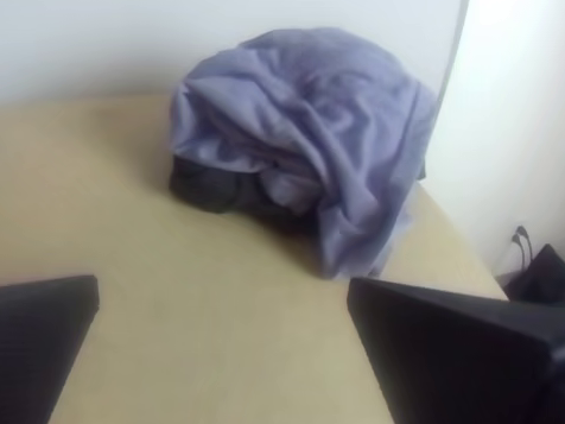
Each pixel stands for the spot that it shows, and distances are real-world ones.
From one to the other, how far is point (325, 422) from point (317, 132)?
19.1 cm

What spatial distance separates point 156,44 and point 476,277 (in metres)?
0.517

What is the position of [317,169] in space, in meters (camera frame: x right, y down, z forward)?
(0.025, -0.029, 0.282)

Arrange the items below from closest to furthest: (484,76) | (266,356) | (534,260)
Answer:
1. (266,356)
2. (484,76)
3. (534,260)

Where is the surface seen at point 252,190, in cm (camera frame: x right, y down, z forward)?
(-2.3, -1.6, 31.1)

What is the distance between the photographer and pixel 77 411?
7.17 inches

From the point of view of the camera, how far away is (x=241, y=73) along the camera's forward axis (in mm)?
311

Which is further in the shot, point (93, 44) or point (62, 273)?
point (93, 44)

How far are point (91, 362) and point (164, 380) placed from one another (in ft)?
0.145

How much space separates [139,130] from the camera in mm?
411

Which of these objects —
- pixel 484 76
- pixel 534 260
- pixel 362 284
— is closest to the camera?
pixel 362 284

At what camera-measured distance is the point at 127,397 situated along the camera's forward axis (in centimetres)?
19.7

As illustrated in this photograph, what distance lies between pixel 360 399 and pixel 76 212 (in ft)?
0.829

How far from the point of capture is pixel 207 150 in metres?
0.312

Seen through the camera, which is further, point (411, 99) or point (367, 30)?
point (367, 30)

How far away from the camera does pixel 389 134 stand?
0.307 metres

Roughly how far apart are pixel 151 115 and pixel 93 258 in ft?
0.730

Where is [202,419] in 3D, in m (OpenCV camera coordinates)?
(-0.039, 0.112, 0.196)

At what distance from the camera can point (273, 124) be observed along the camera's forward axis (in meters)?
0.287

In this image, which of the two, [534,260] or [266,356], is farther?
[534,260]

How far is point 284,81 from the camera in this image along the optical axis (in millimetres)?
318

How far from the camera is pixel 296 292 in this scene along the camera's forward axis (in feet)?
0.903

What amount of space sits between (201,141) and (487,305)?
27.5 centimetres
